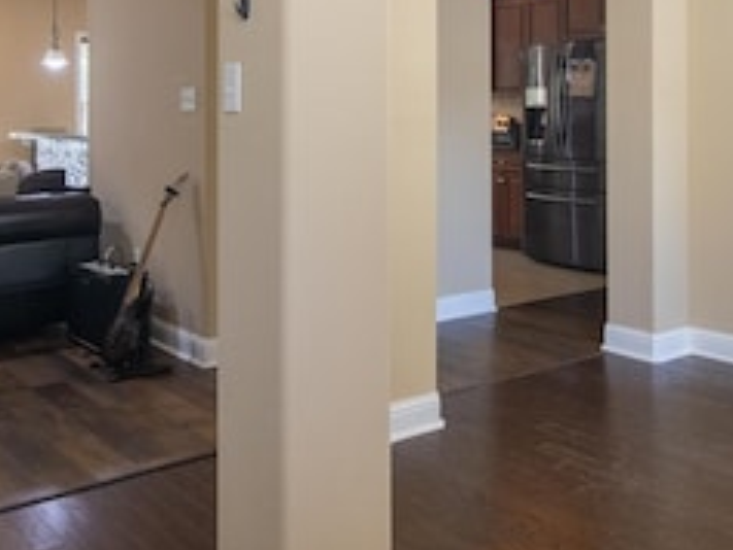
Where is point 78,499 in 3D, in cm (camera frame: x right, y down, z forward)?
(-91, 69, 313)

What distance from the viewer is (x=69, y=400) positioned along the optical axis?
413cm

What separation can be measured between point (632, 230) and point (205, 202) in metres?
2.12

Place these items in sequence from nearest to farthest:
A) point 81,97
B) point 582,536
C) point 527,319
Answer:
point 582,536 → point 527,319 → point 81,97

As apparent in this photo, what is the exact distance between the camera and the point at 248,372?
212 centimetres

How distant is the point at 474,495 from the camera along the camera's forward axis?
10.2 ft

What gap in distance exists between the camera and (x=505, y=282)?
672 centimetres

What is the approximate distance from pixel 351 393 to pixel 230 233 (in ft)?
1.49

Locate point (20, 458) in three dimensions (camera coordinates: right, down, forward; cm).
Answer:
(-123, 63, 348)

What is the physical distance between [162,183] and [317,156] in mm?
3035

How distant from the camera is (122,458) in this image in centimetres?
345

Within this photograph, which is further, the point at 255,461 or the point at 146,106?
the point at 146,106

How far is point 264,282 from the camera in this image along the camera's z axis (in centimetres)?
203

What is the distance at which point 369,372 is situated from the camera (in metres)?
2.15

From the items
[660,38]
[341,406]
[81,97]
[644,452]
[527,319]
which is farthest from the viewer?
[81,97]

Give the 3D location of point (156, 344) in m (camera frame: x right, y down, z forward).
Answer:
(-1.10, 0.33, 5.00)

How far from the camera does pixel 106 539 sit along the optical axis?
2853mm

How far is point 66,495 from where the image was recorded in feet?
10.4

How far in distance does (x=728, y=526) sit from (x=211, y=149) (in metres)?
2.72

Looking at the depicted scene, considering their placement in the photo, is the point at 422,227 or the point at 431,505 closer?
the point at 431,505

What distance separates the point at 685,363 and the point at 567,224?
8.94 feet

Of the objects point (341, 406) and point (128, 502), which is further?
point (128, 502)

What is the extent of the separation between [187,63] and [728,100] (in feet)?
8.86
